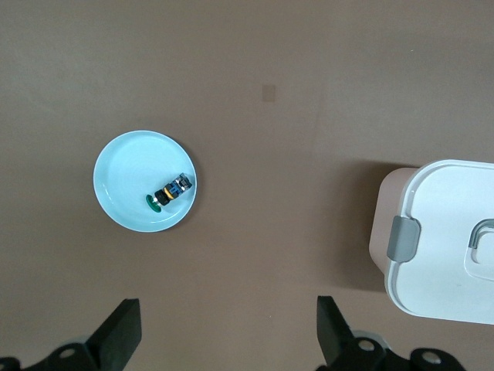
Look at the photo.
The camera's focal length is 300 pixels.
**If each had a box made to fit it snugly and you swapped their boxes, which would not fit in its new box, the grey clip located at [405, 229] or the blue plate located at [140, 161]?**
The blue plate.

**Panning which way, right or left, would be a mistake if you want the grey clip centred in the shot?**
Left.

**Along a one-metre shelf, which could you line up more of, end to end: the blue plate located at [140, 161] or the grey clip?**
The grey clip.

